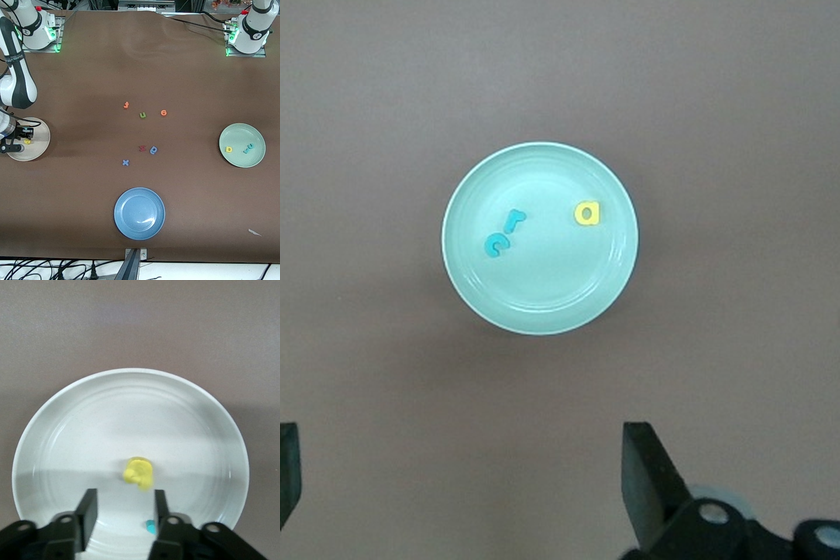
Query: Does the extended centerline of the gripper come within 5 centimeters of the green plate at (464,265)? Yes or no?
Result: yes
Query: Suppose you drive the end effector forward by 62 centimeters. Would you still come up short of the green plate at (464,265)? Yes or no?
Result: no
